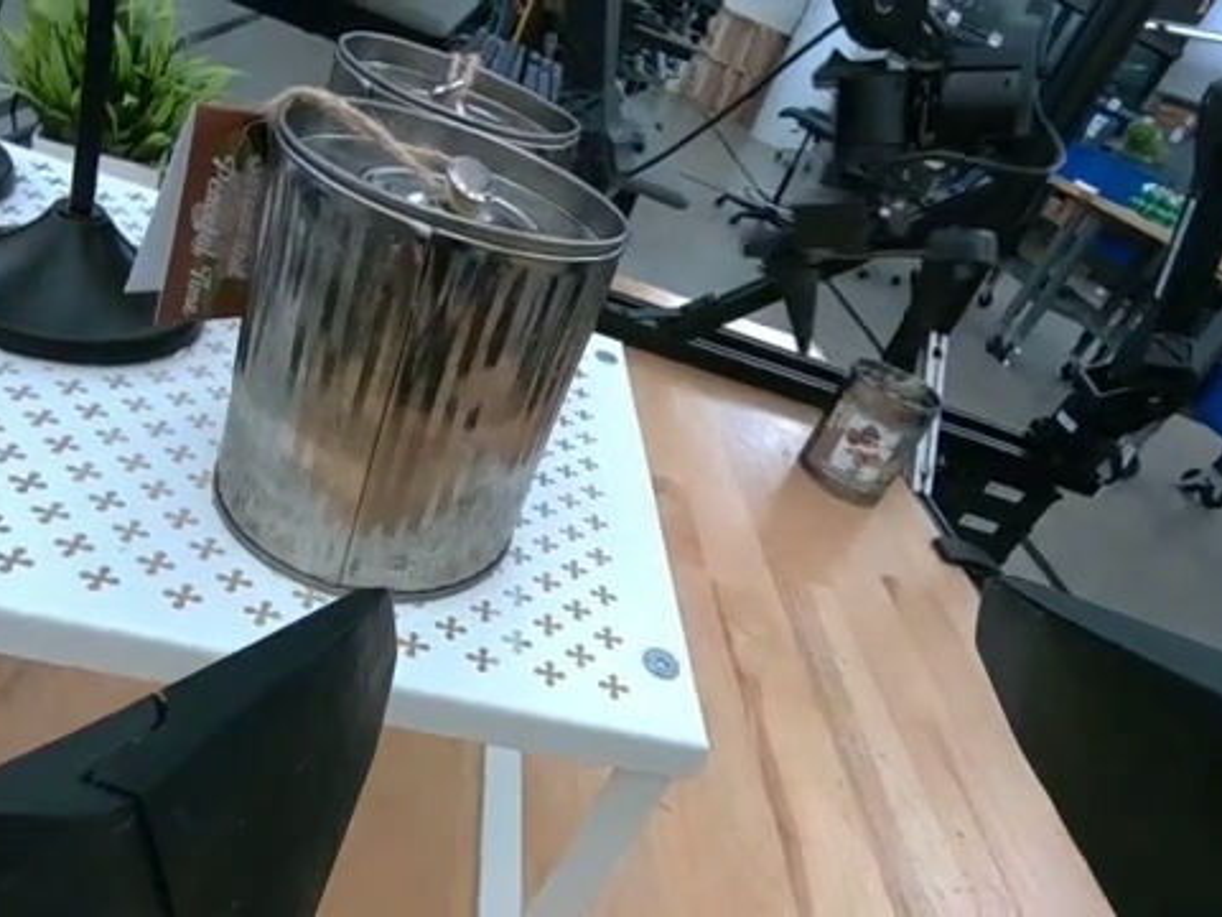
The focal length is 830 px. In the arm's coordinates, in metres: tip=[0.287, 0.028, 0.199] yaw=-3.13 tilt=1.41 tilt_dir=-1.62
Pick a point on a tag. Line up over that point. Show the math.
Tag: pixel (199, 245)
Where the gripper would land: (524, 911)
Offset right in the image ≈ -0.102 m
Offset up in the image ≈ 0.093 m
Image right, in the arm's axes = (cos(yaw), sin(yaw)) = (cos(-3.13), sin(-3.13)) = (-1.000, -0.012)
Image up, in the arm's axes = (-sin(yaw), cos(yaw)) = (0.012, -1.000)
Move = offset right · image right + offset up · image up = -0.102 · (-1.000, -0.012) + 0.093 · (0.012, -1.000) = (0.103, -0.092) m
Goal = tip + move = (0.287, 0.028) + (0.103, -0.092) = (0.390, -0.064) m
Distance to move = √(0.103² + (-0.092)²) = 0.138 m
Lined up before moving (within 0.02 m)? 0.138 ≥ 0.02, so no
